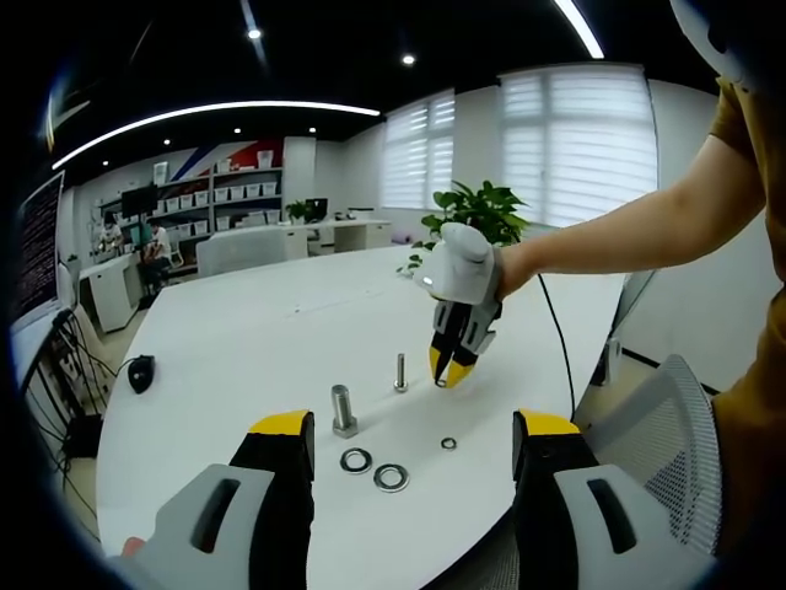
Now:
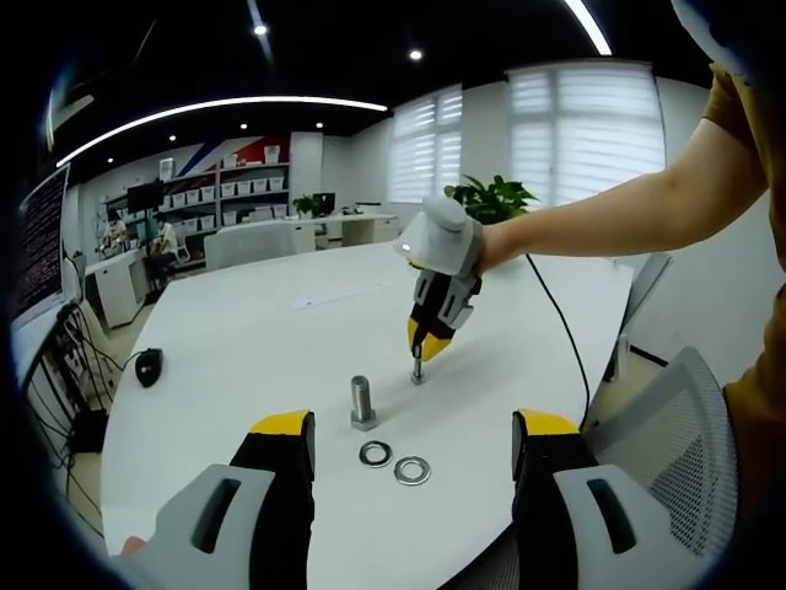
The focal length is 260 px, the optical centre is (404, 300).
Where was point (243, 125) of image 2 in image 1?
[237, 130]
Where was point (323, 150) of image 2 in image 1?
[316, 155]
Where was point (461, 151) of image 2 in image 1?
[452, 156]
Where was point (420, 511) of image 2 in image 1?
[398, 517]
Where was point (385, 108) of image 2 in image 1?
[377, 113]
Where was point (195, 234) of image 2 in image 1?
[189, 239]
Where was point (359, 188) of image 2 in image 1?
[351, 193]
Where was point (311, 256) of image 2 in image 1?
[303, 262]
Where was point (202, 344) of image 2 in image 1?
[192, 352]
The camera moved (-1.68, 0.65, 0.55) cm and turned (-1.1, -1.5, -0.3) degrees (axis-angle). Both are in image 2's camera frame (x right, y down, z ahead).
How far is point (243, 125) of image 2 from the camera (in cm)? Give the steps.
In image 1: (237, 130)
Lens distortion: too large to triangulate
Depth ≈ 329.0 cm
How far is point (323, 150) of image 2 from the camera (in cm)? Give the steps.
In image 1: (316, 155)
Lens distortion: too large to triangulate
Depth ≈ 453.7 cm
